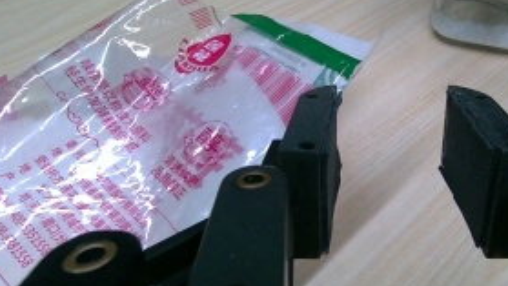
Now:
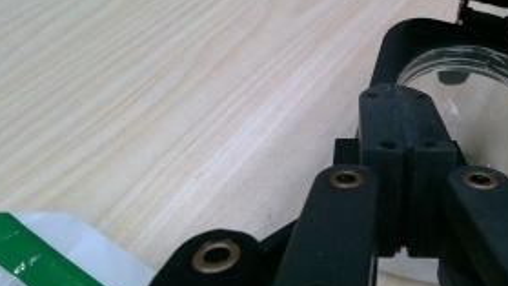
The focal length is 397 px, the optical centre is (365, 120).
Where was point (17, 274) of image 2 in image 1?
[279, 40]
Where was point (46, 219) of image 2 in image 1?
[288, 23]
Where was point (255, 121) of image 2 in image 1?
[400, 27]
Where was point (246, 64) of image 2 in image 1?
out of view
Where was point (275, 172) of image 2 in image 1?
[416, 58]
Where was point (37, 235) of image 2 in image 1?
[286, 27]
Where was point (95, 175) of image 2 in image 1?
hidden
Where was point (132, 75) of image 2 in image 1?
out of view
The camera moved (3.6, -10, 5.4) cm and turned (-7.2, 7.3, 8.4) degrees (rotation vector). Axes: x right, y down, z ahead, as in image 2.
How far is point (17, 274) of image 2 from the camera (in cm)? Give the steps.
Same point in image 1: (279, 40)
Lens distortion: small
Corrected for the turn = (279, 40) rotated by (7.2, -7.3, -8.4) degrees = (205, 1)
Shift in y = 1 - 274 = -273 px
Pixels from centre = 1 - 120 = -119 px
Depth = (focal length × move down - pixels from centre × move ahead) / shift = (397 × (-10) - (-119) × 5.4) / (-273) = (-3970 - (-642.6)) / (-273) = -3327.4 / (-273) = 12.2 cm
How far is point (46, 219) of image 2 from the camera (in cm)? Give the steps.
Same point in image 1: (288, 23)
Lens distortion: small
Corrected for the turn = (288, 23) rotated by (7.2, -7.3, -8.4) degrees = (211, -19)
Shift in y = -19 - 219 = -238 px
Pixels from centre = -19 - 120 = -139 px
Depth = (focal length × move down - pixels from centre × move ahead) / shift = (397 × (-10) - (-139) × 5.4) / (-238) = (-3970 - (-750.6)) / (-238) = -3219.4 / (-238) = 13.5 cm
